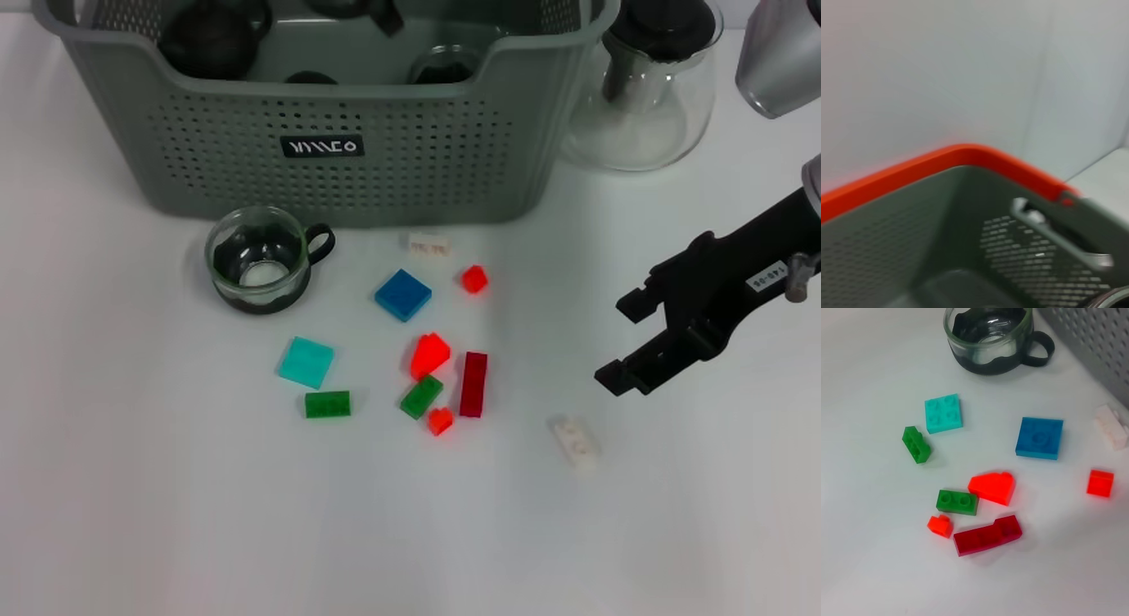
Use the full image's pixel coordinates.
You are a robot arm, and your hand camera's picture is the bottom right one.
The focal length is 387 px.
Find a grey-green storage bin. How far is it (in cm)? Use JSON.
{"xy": [1099, 341], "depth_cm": 28.2}
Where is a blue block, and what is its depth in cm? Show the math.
Pixel: (1039, 438)
Edges: (1018, 435), (1060, 440)
Apparent span = √((1060 - 1018)² + (440 - 435)²) = 42 px
Real span ≈ 3.2 cm
Distance = focal length × real span / apparent span = 387 × 3.2 / 42 = 29.5 cm
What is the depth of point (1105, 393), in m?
0.320
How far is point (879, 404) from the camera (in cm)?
38.9
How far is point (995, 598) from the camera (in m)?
0.278
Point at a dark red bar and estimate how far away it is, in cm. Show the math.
Pixel: (988, 535)
Edges: (955, 547), (1020, 525)
Apparent span = √((1020 - 955)² + (547 - 525)²) = 69 px
Real span ≈ 5.0 cm
Distance = focal length × real span / apparent span = 387 × 5.0 / 69 = 28.0 cm
